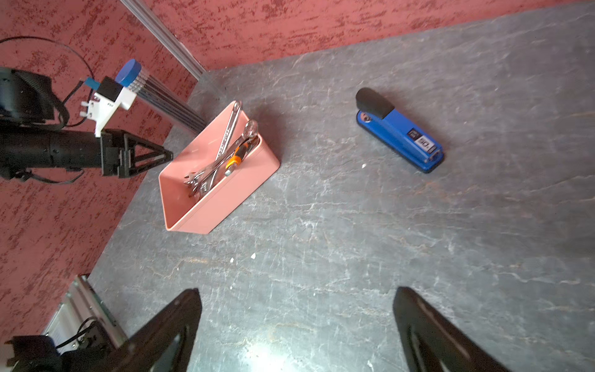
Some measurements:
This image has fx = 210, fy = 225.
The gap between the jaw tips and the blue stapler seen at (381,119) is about 0.29 m.
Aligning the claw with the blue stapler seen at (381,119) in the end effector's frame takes 0.13 m to the right and 0.03 m up.
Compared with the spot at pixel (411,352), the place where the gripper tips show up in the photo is higher.
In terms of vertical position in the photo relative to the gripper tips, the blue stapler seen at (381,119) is further up.
